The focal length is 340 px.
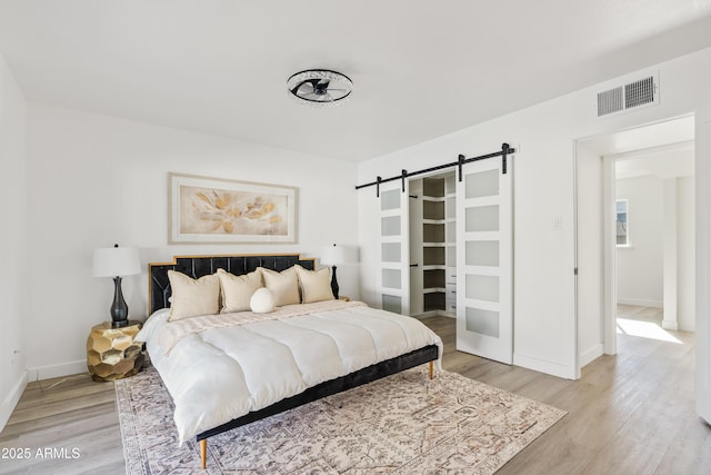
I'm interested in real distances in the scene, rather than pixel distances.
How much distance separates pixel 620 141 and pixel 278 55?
318 centimetres

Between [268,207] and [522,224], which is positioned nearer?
[522,224]

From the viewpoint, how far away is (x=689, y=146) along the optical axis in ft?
10.7

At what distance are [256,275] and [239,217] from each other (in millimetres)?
942

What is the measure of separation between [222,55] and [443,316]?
519 cm

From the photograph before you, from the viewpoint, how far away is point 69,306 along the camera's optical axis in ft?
11.1

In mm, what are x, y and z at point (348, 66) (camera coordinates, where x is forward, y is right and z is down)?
(2629, -55, -1305)

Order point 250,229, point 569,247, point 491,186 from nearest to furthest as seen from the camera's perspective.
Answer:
point 569,247, point 491,186, point 250,229

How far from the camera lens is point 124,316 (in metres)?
3.37

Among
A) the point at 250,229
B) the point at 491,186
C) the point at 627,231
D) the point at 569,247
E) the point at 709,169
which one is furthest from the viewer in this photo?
the point at 627,231

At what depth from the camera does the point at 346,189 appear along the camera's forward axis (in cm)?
558

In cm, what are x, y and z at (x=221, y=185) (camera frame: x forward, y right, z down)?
(431, -167, -65)

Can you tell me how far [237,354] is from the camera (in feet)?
7.28

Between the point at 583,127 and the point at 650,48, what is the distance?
2.46 feet

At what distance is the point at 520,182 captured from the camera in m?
3.54

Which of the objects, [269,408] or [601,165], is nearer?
[269,408]

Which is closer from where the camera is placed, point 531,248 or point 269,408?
point 269,408

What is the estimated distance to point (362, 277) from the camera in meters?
5.64

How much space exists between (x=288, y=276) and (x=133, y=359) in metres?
1.65

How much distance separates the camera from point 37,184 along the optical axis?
10.7 feet

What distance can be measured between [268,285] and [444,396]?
6.96ft

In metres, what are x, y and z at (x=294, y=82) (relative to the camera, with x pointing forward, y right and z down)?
(2.80, -0.49, -1.26)

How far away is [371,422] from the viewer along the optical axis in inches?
95.7
